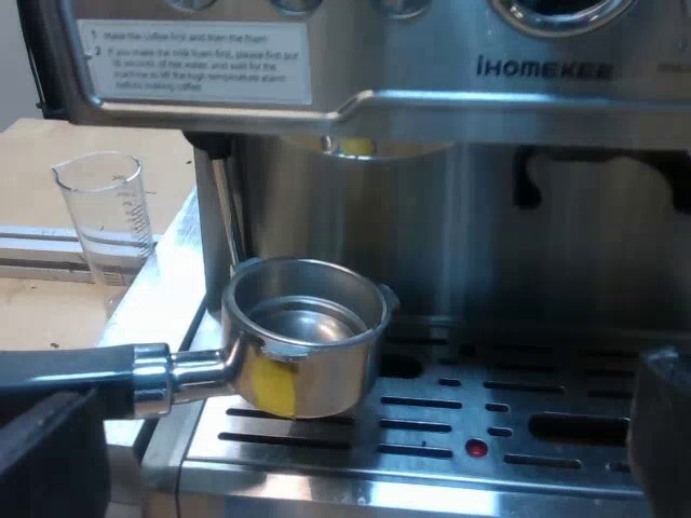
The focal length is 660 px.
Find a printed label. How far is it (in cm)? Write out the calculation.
Pixel: (194, 63)
Edges: (79, 56), (310, 65)
Apparent size = sqrt((310 - 79)^2 + (65 - 56)^2) = 231 px
Actual size ≈ 7.1 cm
Distance = focal length * actual size / apparent size = 660 * 7.1 / 231 = 20.3 cm
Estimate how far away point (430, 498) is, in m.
0.30
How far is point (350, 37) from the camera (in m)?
0.19
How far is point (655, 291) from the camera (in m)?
0.37
